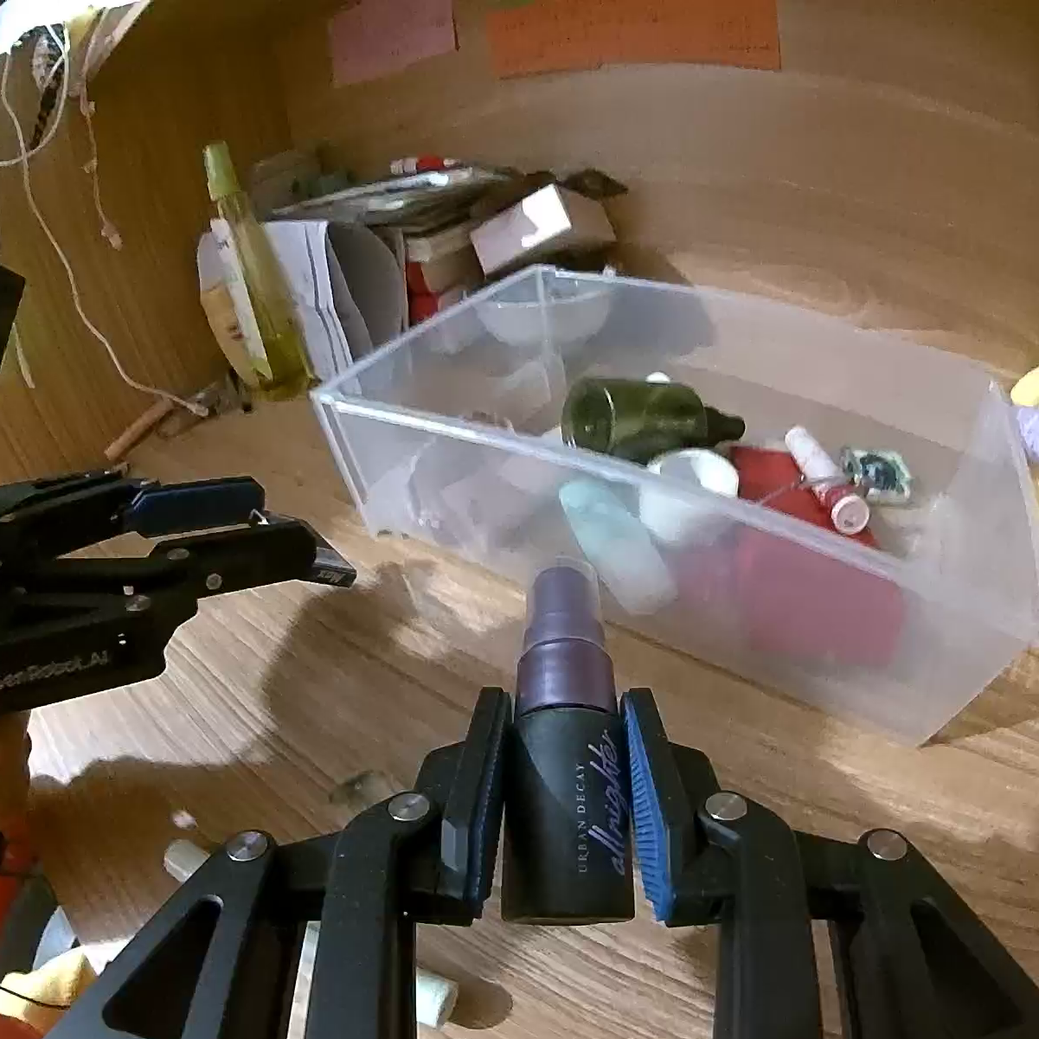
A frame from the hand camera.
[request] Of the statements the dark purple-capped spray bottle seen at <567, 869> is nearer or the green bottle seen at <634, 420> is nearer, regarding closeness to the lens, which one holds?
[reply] the dark purple-capped spray bottle is nearer
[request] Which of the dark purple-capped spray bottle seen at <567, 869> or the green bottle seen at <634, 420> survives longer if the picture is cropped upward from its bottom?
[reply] the green bottle
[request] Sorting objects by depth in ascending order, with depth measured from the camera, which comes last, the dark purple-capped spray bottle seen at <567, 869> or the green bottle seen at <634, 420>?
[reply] the green bottle
